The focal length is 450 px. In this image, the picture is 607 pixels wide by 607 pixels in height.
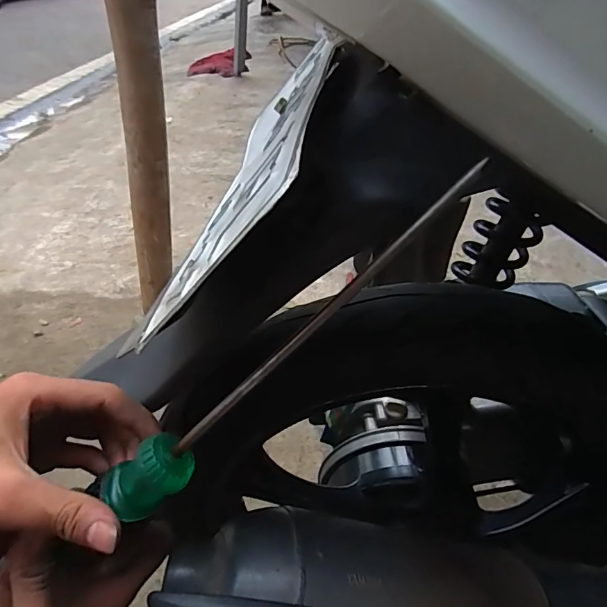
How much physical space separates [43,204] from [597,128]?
151.0 cm

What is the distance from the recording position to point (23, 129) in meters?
2.128

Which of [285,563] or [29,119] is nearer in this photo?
[285,563]

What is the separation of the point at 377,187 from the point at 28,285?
110.9 centimetres

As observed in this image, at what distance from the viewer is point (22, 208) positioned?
1.343m

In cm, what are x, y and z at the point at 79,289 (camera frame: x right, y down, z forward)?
(-53.5, -3.2, 107.6)

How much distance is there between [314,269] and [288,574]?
18.4 centimetres

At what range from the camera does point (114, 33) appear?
24.11 inches

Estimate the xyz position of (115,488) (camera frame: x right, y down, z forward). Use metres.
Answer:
(-0.096, 0.095, 0.231)

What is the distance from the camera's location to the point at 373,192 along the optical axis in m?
0.196

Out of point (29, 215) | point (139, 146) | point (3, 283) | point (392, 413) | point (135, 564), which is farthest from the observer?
point (29, 215)

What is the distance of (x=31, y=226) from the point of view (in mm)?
1255

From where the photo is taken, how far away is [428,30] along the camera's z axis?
0.138 meters

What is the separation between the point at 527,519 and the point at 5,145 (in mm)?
2417

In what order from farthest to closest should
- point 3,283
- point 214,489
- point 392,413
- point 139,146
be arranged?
point 3,283, point 139,146, point 392,413, point 214,489

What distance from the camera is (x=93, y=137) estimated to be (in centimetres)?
187.0

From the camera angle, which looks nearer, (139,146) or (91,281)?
(139,146)

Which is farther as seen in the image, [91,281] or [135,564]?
[91,281]

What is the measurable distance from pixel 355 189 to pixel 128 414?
0.566ft

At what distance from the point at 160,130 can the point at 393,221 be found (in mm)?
628

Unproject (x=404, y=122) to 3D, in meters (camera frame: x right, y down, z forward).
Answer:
(0.042, -0.075, 0.187)

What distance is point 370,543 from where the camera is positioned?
1.014 ft

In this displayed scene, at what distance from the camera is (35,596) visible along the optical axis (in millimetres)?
227
